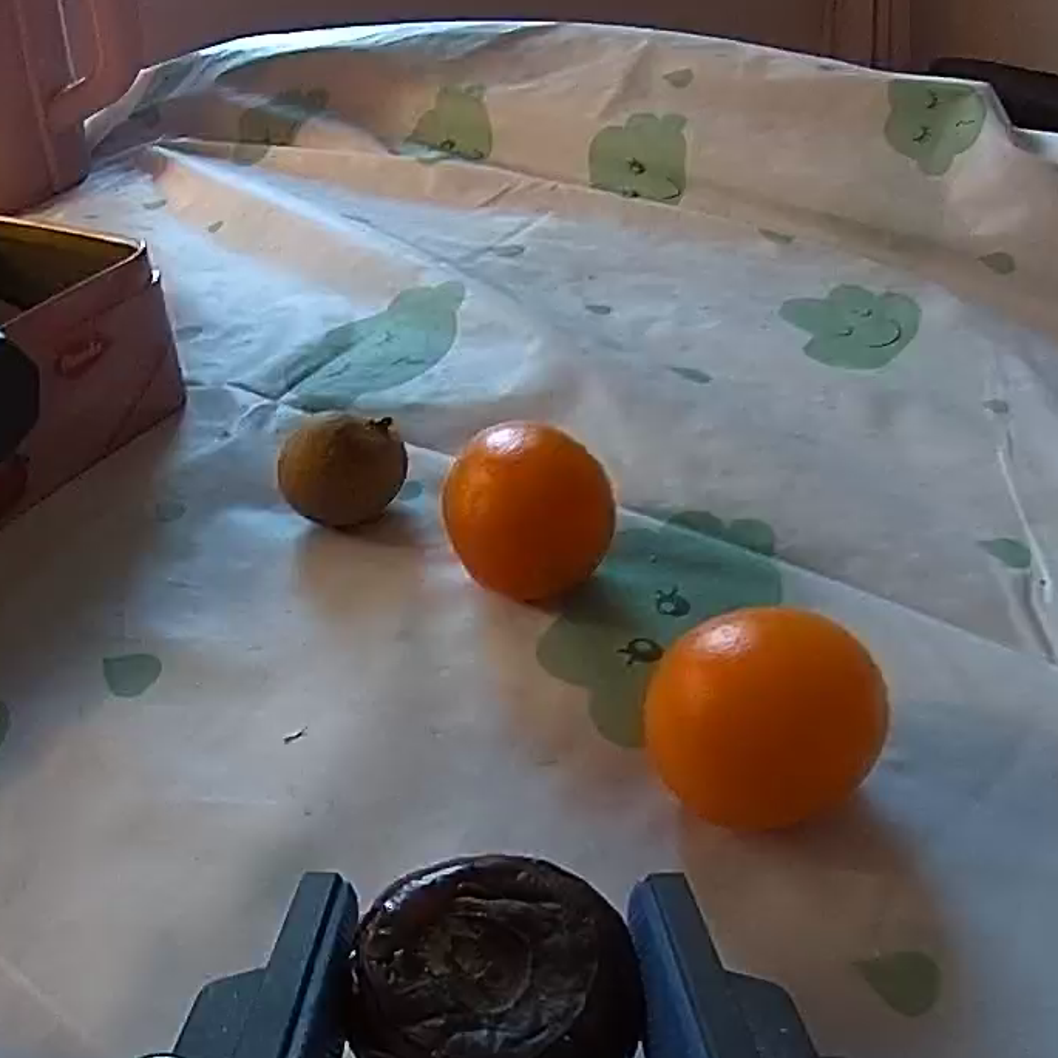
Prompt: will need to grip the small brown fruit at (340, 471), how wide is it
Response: Roughly 1.1 inches

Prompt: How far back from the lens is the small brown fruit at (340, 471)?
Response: Roughly 7.8 inches

